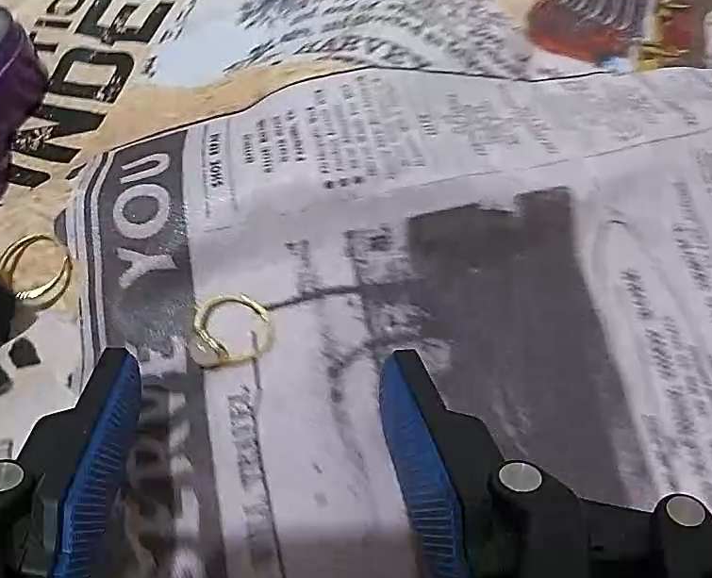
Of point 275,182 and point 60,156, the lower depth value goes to point 275,182.
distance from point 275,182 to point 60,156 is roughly 102 millimetres
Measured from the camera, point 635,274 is 170 millimetres away.
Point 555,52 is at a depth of 220 millimetres.
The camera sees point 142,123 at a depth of 191 millimetres.
